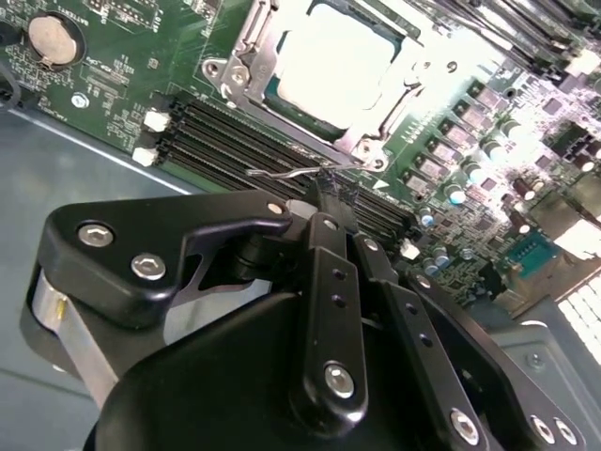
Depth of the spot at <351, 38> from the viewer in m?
0.155 meters from the camera.
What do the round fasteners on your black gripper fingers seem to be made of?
They seem to be made of shiny, silver-coloured metal.
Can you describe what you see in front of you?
I'm looking down at a green computer motherboard inside a grey case, with a processor socket in a metal frame, long dark slots and many small electronic components. My black, jointed gripper fills the lower part of the view, with its fingers reaching toward the board near a thin metal lever. Bright light is glaring off the processor area.
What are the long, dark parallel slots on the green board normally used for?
Holding memory (RAM) modules.
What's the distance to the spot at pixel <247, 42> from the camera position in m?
About 0.159 meters from the camera.
